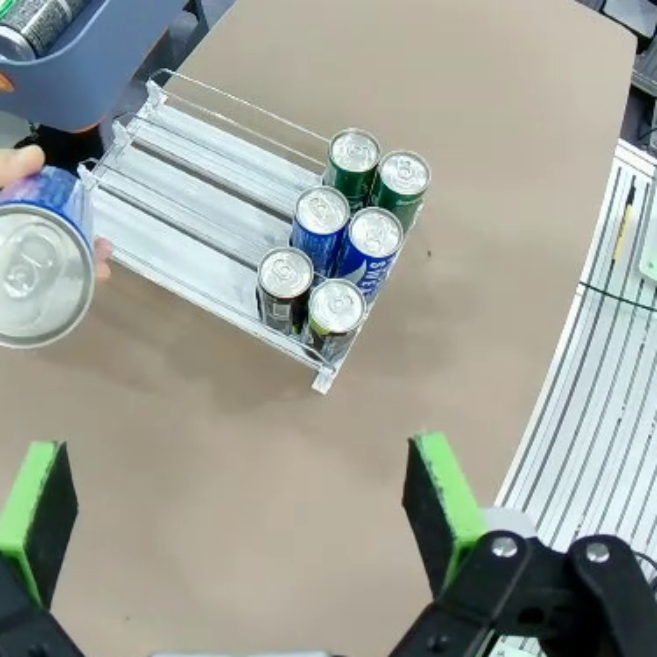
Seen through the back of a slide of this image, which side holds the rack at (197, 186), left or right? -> Right.
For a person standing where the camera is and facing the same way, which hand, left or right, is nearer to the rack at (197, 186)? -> Left.
